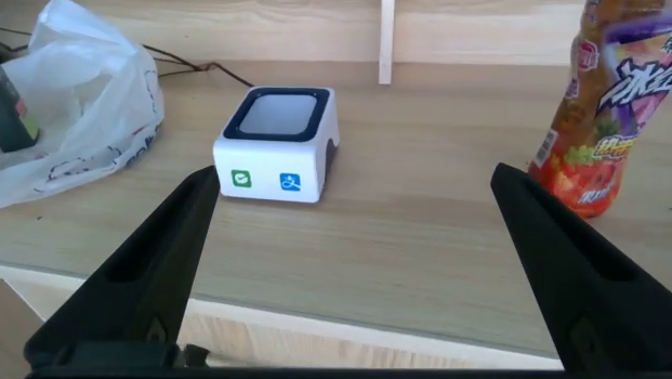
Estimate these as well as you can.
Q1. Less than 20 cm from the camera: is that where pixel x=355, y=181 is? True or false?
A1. False

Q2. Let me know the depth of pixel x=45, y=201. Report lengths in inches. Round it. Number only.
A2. 14

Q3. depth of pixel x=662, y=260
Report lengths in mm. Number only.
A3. 249

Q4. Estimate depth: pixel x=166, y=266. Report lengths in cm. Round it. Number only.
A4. 8

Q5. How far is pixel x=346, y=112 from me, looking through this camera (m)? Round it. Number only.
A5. 0.46

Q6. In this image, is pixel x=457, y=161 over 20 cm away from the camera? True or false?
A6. True

